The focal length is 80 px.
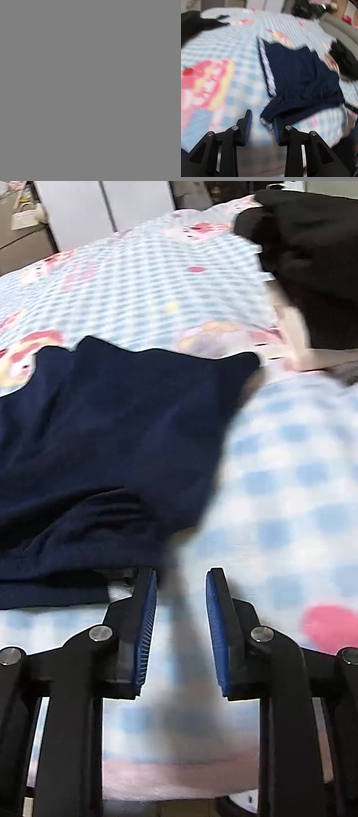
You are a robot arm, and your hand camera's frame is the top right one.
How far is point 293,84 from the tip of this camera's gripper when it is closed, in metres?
0.079

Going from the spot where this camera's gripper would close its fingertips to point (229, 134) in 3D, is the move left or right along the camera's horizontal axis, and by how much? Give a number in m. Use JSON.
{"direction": "left", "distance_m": 0.023}

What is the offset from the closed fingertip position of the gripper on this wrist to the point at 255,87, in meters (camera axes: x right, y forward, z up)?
(-0.008, 0.004, 0.039)

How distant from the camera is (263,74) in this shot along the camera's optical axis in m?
0.153

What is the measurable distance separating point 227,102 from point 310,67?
8.43 inches

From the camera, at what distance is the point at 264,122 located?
0.339 ft

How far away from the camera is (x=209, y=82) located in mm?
110

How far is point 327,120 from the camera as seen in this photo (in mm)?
149

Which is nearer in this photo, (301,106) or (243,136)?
(243,136)

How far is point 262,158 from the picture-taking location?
0.272 ft

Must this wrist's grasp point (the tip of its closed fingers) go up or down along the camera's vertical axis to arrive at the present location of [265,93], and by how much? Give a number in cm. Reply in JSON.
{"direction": "up", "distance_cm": 3.0}

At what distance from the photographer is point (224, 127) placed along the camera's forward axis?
0.080m

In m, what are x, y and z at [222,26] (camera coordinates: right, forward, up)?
(-0.228, 0.296, 0.324)

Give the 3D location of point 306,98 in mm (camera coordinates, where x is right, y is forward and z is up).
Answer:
(69, 145, -17)

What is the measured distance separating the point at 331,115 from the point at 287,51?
206 mm

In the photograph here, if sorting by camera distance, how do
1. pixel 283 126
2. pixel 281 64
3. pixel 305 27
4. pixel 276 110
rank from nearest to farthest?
pixel 283 126 → pixel 276 110 → pixel 281 64 → pixel 305 27

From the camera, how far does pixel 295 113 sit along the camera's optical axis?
0.421ft

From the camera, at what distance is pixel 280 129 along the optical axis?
0.079 m

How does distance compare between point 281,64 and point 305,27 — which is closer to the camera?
point 281,64

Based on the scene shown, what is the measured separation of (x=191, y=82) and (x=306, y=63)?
264 mm

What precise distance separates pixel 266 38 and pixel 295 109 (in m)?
0.248

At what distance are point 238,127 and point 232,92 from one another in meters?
0.058

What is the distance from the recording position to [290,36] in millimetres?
363

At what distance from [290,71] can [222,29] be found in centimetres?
36.3

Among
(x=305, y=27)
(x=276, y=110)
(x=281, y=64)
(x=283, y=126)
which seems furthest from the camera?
(x=305, y=27)

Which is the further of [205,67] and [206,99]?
[205,67]

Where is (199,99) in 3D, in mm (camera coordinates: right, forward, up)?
(-95, 86, -15)
